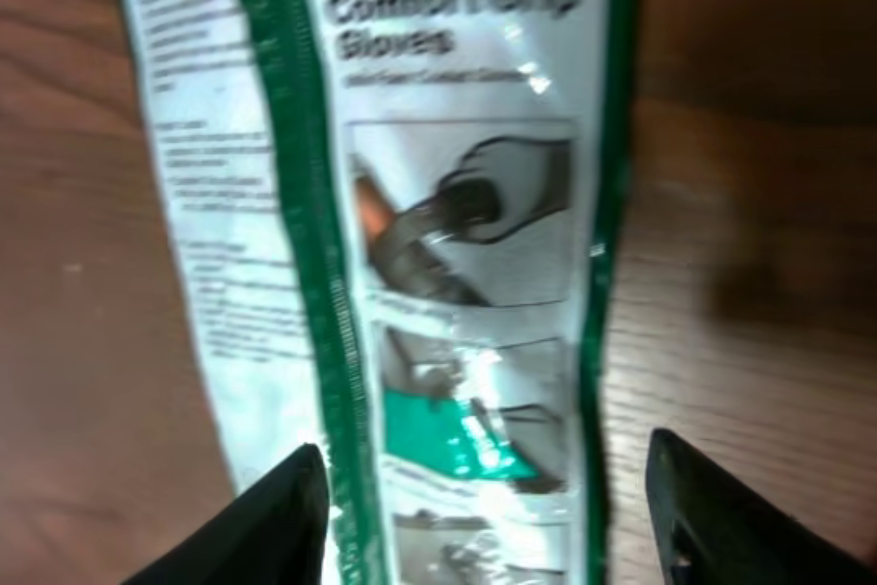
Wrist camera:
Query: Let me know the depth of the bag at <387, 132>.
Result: Around 0.114 meters.
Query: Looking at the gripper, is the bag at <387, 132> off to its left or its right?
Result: Left, I think.
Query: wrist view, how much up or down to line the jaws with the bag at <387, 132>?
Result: Go 0.055 meters up.
